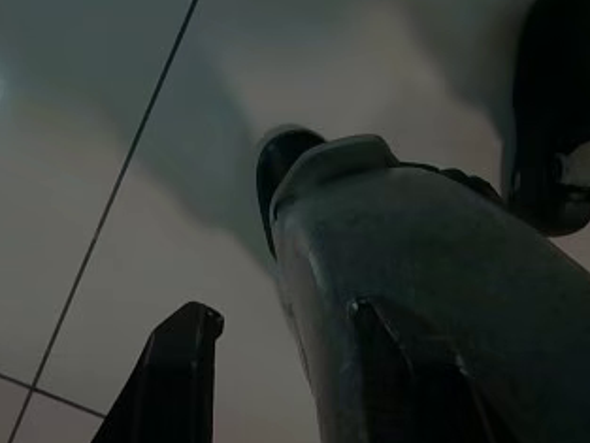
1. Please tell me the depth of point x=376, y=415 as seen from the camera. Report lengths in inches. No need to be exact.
4
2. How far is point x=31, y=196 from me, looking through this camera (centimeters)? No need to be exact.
57
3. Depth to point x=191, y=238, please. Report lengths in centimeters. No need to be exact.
60
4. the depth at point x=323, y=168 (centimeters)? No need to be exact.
28
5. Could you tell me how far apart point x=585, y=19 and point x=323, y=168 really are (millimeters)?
368
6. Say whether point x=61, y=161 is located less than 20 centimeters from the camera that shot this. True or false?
False
